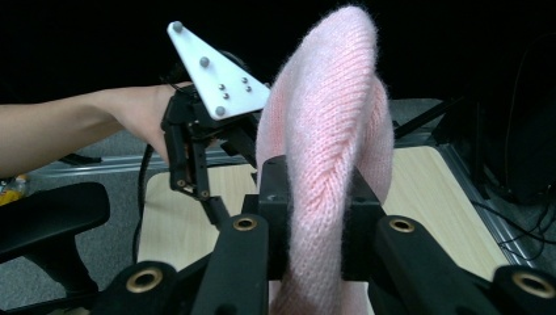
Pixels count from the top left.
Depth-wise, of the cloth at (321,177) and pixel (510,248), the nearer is the cloth at (321,177).
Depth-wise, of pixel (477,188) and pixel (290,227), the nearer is pixel (290,227).
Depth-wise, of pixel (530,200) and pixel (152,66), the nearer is pixel (152,66).
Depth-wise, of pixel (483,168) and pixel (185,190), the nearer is pixel (185,190).
